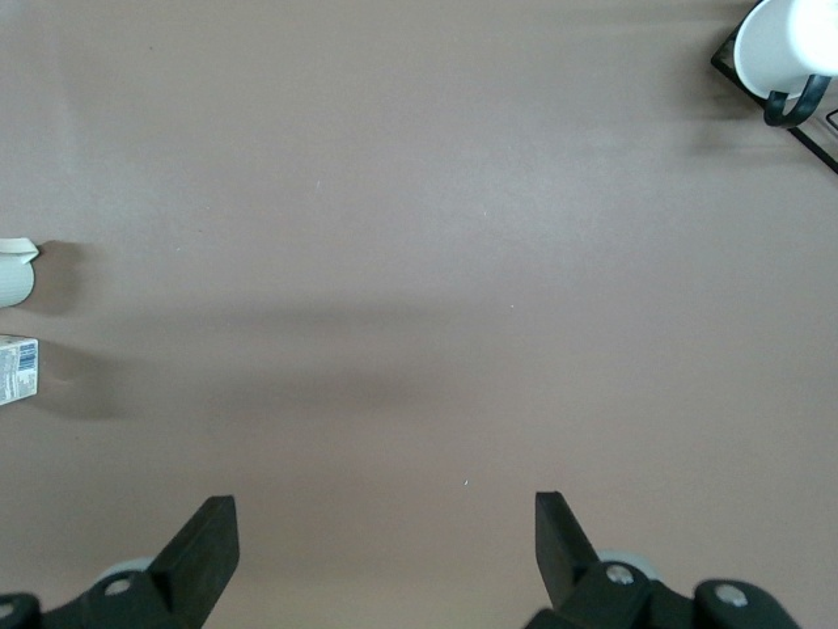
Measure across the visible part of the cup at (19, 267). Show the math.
Physical size ≈ 8.0 cm
Endpoints: (19, 239), (19, 303)
Size in the image = 303 − 239 = 64 px
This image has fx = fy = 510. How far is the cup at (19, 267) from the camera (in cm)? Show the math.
Distance = focal length × physical size / size in the image = 510 × 8.0 / 64 = 63.8 cm
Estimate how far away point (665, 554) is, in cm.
63.1
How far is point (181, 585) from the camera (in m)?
0.115
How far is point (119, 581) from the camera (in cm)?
10.3
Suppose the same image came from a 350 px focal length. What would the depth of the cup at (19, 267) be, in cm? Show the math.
Distance = focal length × physical size / size in the image = 350 × 8.0 / 64 = 43.8 cm
